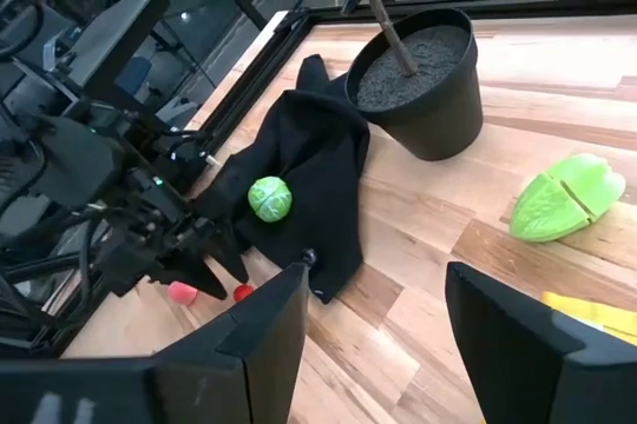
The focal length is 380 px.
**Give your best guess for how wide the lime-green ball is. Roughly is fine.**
5 cm.

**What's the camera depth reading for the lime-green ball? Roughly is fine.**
44 cm.

